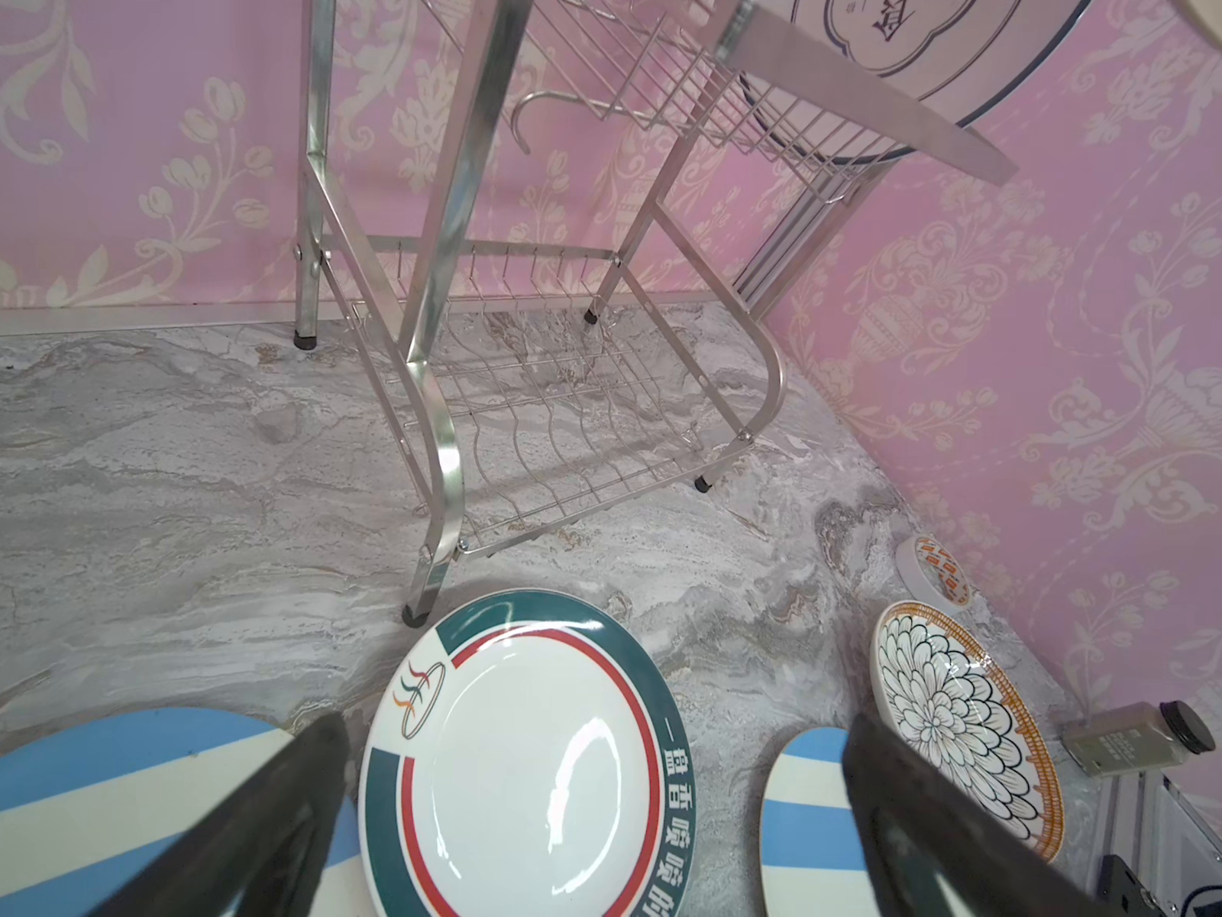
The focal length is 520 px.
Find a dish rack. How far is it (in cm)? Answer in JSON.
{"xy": [551, 403], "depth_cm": 50.5}
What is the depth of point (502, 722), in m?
0.317
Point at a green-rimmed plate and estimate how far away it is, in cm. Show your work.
Pixel: (526, 769)
Opposite edges: (365, 753), (690, 753)
Span in pixels = 690 − 365 = 325 px
Physical span ≈ 20.0 cm
Depth = focal length × physical span ÷ span in pixels = 520 × 20.0 ÷ 325 = 32.0 cm
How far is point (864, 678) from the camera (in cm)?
48.6
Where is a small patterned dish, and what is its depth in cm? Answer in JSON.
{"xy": [948, 698], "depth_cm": 51.0}
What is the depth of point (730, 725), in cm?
39.2
